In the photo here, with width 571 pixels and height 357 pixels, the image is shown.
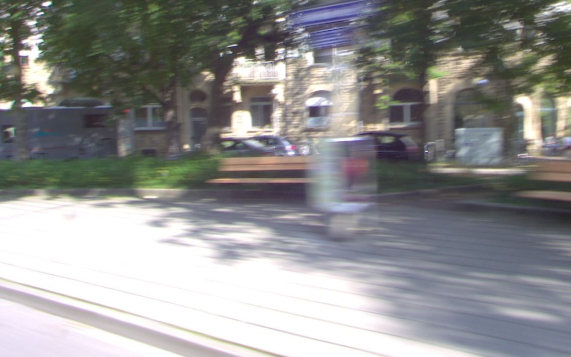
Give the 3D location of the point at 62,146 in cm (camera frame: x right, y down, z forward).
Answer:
(-818, -117, 1870)

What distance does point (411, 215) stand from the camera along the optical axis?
25.0 feet

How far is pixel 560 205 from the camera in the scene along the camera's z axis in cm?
658

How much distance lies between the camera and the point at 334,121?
6.06 meters

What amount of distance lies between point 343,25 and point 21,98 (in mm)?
12785

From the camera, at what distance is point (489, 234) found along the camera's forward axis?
628cm

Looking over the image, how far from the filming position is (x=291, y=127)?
2879 centimetres

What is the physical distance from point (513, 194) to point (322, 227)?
122 inches

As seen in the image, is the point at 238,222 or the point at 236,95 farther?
the point at 236,95

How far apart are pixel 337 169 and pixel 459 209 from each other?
111 inches

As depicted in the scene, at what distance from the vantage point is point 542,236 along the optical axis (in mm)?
6057

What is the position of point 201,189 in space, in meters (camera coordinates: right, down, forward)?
(-1.78, 0.21, 10.69)

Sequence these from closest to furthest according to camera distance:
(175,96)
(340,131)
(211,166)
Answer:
(340,131)
(211,166)
(175,96)

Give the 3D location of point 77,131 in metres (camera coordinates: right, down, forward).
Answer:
(-7.65, -1.68, 18.69)

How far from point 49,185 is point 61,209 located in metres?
2.62

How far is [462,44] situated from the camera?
9042 millimetres

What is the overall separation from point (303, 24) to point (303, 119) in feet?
73.6

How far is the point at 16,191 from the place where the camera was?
11684 millimetres

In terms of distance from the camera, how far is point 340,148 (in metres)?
5.86

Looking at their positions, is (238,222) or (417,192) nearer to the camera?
(238,222)

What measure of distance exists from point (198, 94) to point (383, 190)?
2213 centimetres

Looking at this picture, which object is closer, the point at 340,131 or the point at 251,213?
the point at 340,131

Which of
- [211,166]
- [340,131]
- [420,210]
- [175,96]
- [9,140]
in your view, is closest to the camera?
[340,131]
